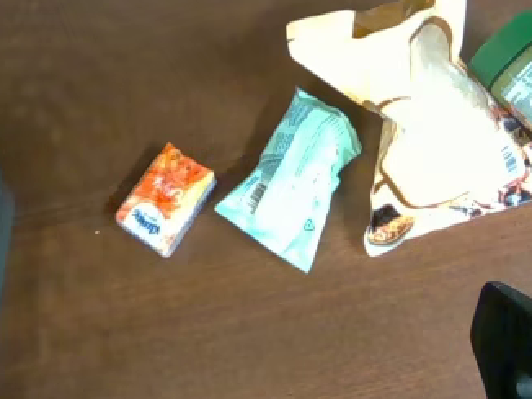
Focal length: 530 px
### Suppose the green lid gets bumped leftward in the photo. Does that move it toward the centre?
Yes.

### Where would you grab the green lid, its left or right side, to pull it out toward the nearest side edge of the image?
Right.

